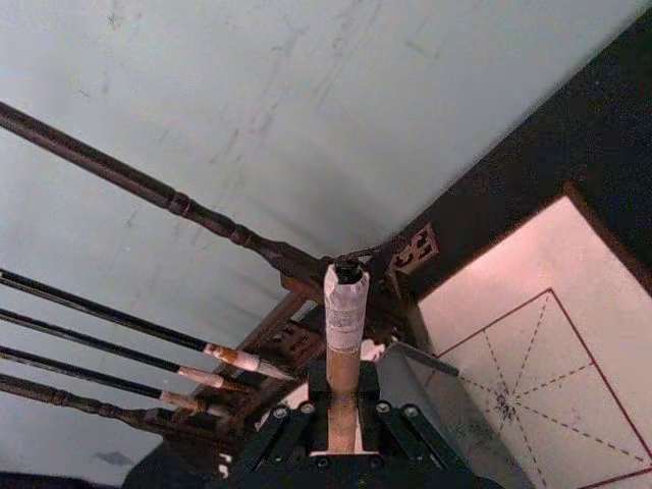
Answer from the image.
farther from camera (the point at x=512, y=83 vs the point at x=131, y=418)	the point at x=131, y=418
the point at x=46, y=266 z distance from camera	42.0 cm
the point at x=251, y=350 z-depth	32.1 cm
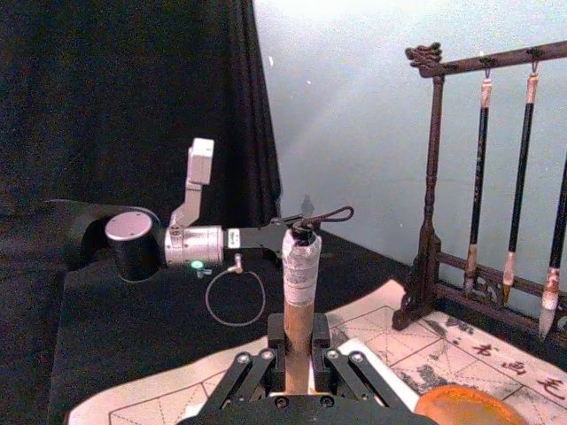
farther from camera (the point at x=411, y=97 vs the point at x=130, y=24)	the point at x=130, y=24
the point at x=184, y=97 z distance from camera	98.8 cm
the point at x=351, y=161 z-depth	78.5 cm
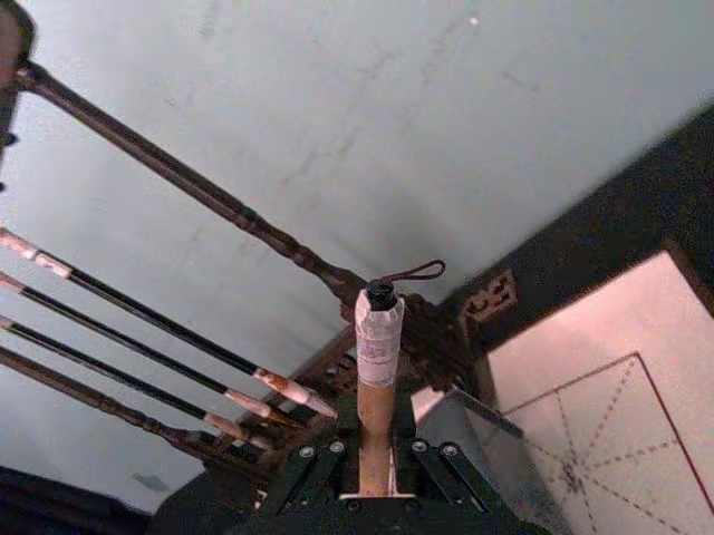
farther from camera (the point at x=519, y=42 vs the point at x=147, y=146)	the point at x=519, y=42
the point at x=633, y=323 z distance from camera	24.6 cm
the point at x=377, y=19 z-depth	28.0 cm
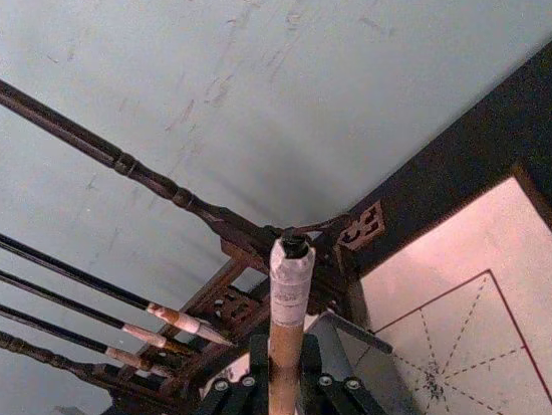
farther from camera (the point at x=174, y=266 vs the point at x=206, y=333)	the point at x=174, y=266
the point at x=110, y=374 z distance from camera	38.7 cm
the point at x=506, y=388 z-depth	19.6 cm
